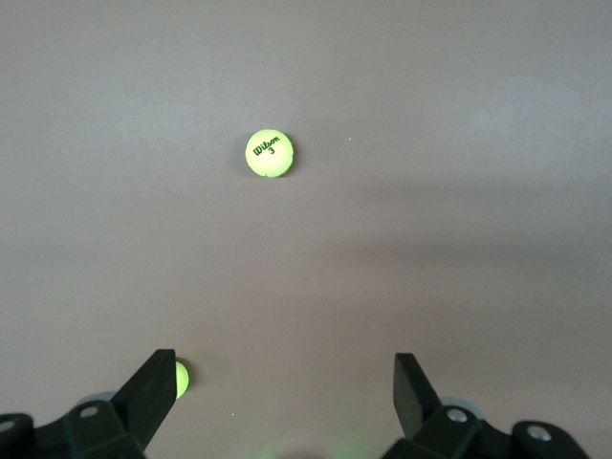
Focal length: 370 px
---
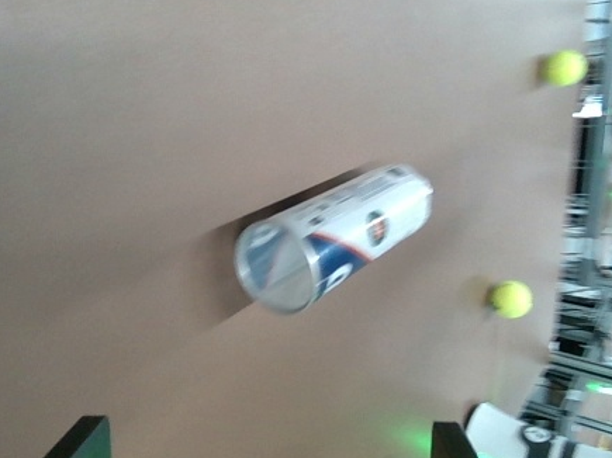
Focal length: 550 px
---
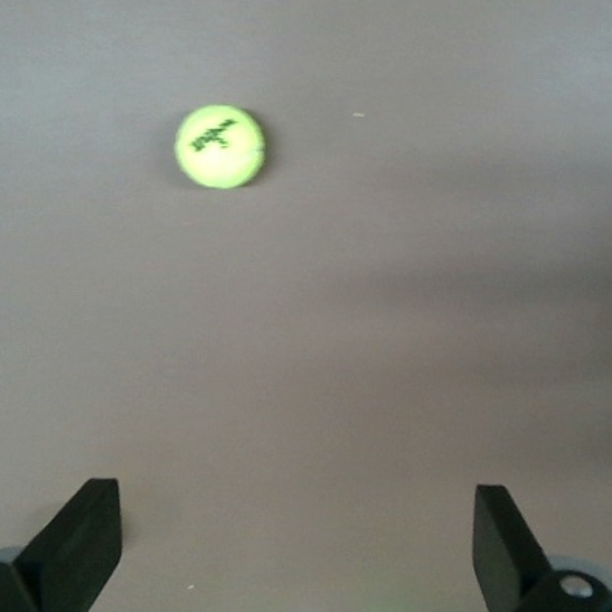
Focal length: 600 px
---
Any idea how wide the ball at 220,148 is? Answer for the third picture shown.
Roughly 7.6 centimetres

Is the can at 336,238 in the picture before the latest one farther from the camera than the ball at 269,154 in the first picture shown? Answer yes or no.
No

